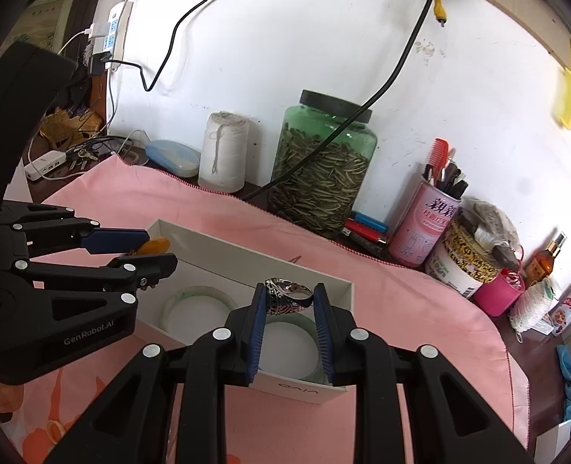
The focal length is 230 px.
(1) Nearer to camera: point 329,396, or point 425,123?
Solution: point 329,396
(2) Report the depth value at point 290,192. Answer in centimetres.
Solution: 28 cm
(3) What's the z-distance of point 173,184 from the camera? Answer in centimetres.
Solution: 28 cm
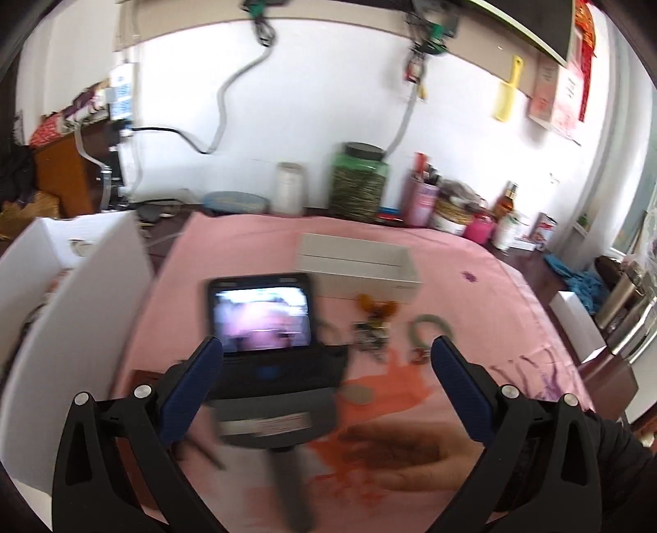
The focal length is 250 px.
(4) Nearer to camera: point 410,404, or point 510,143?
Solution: point 410,404
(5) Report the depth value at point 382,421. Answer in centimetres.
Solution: 23 cm
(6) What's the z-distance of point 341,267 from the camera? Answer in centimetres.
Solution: 43 cm
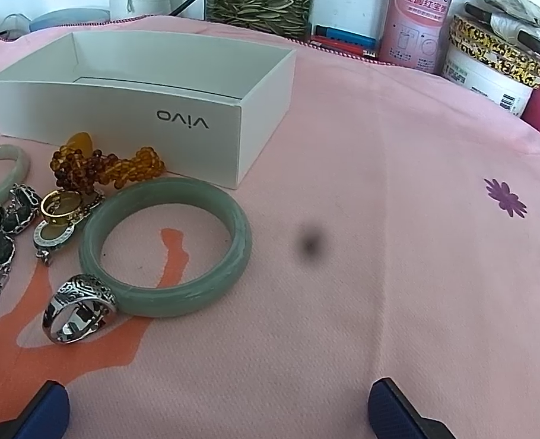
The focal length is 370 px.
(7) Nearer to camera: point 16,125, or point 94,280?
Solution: point 94,280
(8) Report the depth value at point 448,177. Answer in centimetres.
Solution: 21 cm
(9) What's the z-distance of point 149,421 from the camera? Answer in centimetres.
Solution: 10 cm
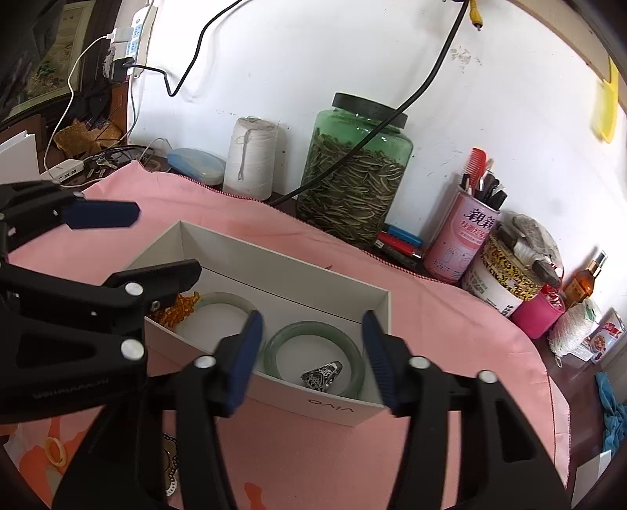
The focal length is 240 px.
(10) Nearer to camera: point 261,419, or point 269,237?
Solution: point 261,419
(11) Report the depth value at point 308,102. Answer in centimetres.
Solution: 28 cm
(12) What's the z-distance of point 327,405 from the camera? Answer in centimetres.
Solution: 11 cm
